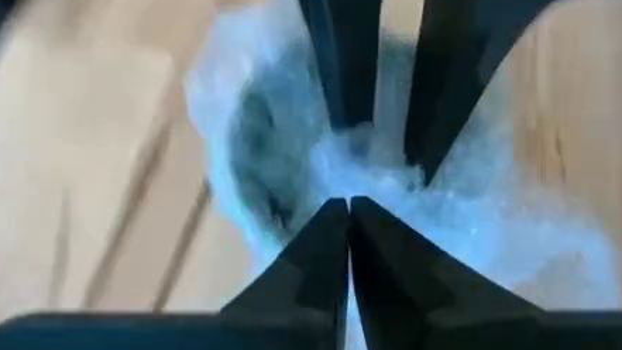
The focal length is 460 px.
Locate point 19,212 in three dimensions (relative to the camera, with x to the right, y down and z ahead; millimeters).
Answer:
(-145, 18, 228)

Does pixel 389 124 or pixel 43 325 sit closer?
pixel 43 325

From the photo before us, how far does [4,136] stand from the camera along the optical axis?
9.34 inches

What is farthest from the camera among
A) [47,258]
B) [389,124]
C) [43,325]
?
[47,258]

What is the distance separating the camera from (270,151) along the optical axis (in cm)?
11.8

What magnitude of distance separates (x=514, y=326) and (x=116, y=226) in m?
0.220

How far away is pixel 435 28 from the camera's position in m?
0.136

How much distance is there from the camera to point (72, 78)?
0.250 meters

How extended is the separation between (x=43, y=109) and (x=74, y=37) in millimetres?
46

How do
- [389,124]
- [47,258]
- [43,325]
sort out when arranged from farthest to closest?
[47,258] > [389,124] > [43,325]

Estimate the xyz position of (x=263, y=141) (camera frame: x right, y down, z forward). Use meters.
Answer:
(-0.012, -0.009, 0.119)

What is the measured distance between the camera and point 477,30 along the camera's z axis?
0.392 feet

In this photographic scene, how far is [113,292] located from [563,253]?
0.223 metres

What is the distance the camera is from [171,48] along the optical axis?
0.260 metres

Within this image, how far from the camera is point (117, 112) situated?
0.246 meters

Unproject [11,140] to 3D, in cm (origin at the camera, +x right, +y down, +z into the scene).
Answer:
(-15.7, -1.8, 23.7)

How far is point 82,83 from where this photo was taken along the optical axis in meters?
0.249

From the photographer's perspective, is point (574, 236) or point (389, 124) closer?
point (389, 124)

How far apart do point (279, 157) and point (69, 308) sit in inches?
6.28

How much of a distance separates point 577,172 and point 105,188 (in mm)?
251

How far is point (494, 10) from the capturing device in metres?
0.117

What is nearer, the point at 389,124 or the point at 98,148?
the point at 389,124

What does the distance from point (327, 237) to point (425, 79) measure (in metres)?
0.073
